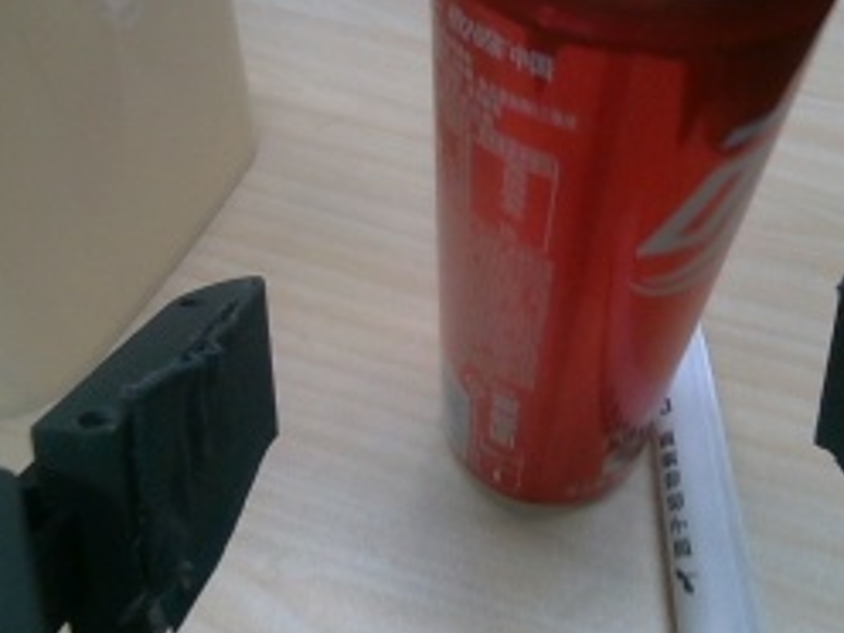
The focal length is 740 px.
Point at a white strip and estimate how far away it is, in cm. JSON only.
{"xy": [712, 600], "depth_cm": 17.1}
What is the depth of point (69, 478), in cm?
6.4
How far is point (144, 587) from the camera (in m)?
0.07
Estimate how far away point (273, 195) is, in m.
0.26
